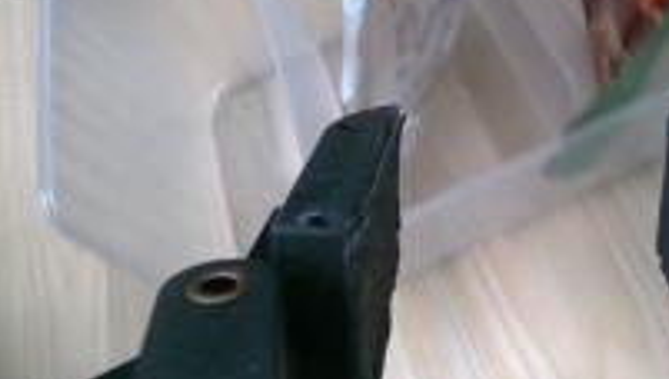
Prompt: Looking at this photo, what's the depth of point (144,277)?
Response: Approximately 23.0 cm.

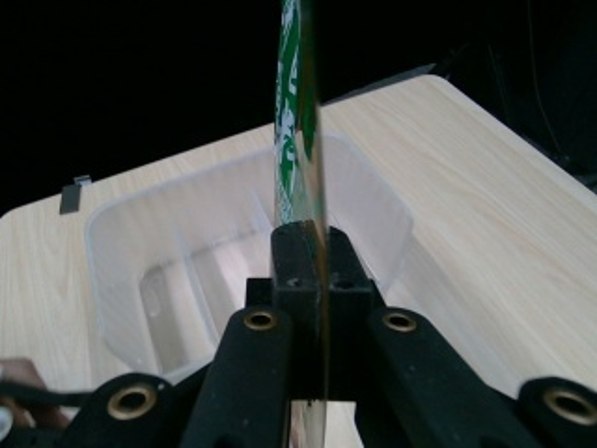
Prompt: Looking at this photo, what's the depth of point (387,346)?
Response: Approximately 6.6 cm.

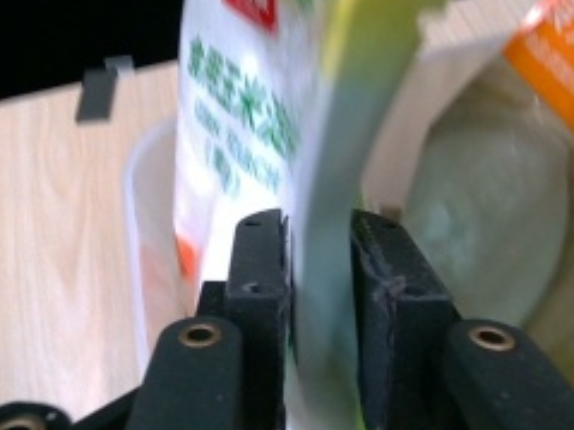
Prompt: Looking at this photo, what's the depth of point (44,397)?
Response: Approximately 22.5 cm.

